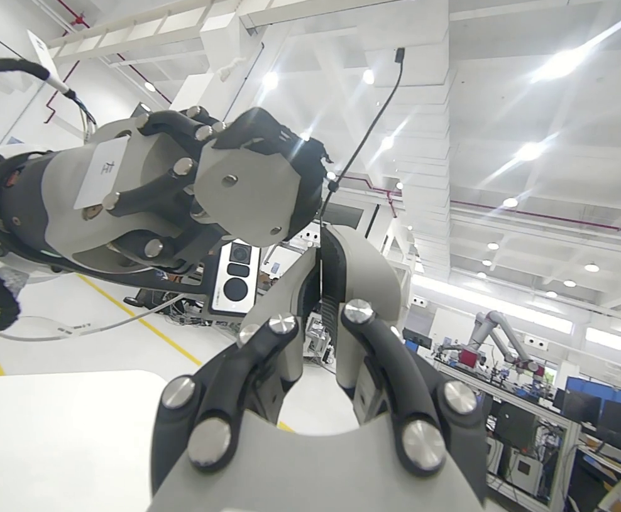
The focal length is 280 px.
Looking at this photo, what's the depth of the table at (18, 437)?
~1.4 ft
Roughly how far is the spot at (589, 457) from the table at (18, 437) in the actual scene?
~11.9 ft
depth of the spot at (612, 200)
~14.9 ft
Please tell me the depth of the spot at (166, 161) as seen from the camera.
~0.4 ft
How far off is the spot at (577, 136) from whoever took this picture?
~12.8 ft
